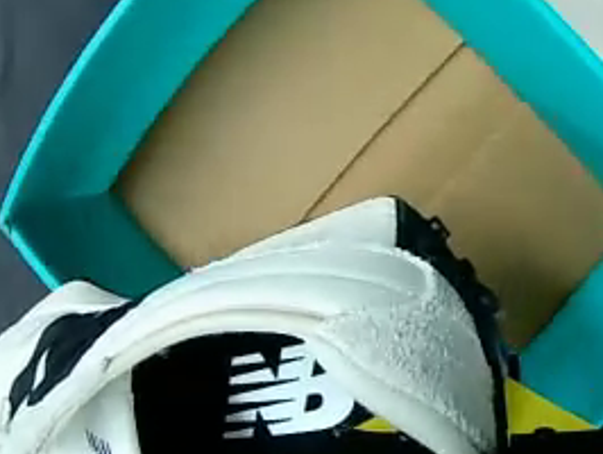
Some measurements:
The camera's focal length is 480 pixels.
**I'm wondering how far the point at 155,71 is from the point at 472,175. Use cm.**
24.8 cm

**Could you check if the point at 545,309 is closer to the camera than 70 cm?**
yes

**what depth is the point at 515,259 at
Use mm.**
349 mm

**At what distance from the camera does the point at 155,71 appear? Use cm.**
31.2 cm

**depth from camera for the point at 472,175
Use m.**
0.343 m

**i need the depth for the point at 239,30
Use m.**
0.351 m

